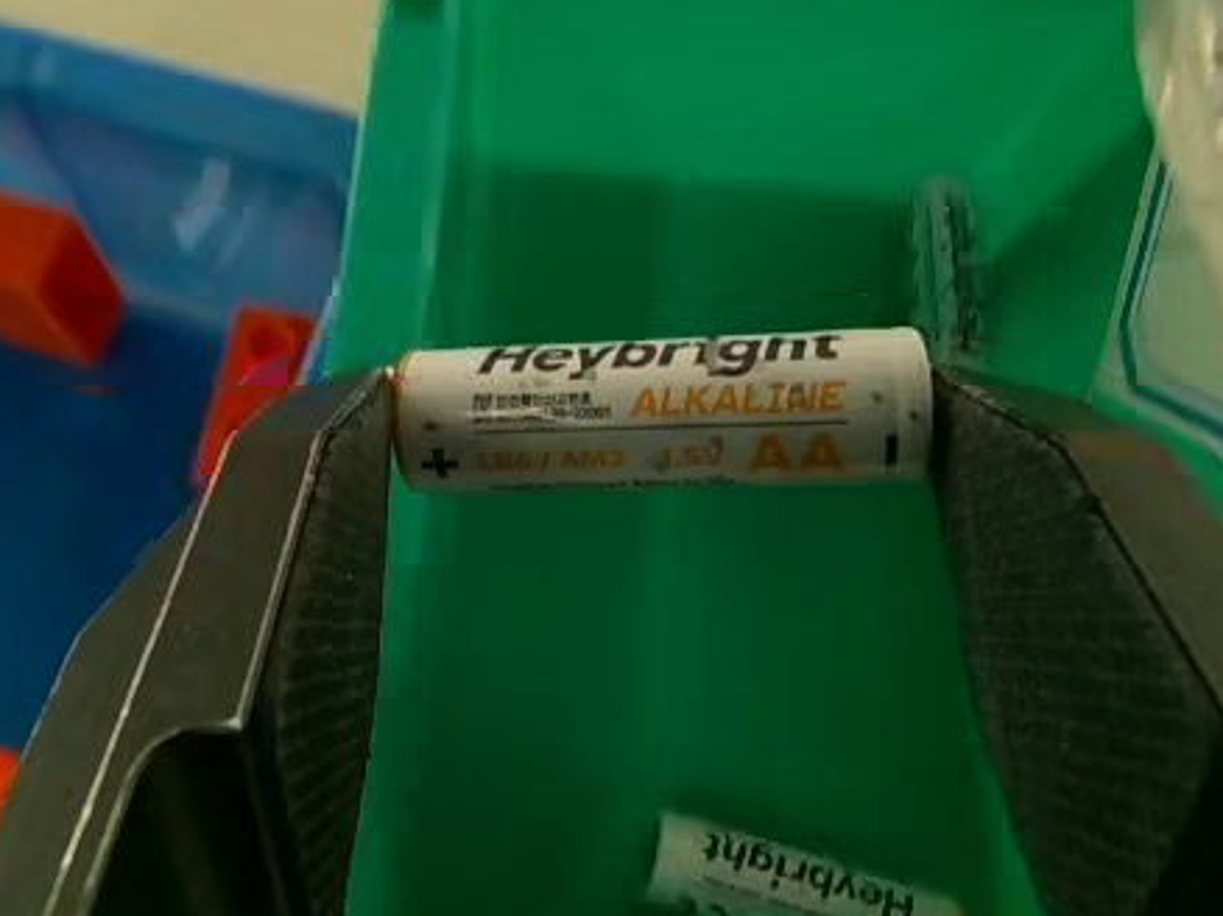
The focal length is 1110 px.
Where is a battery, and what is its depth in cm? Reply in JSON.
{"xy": [657, 409], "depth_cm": 9.7}
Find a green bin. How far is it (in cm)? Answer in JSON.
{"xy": [735, 205], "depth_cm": 21.0}
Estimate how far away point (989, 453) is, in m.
0.084
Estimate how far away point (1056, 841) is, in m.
0.071
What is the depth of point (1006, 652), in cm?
7.9
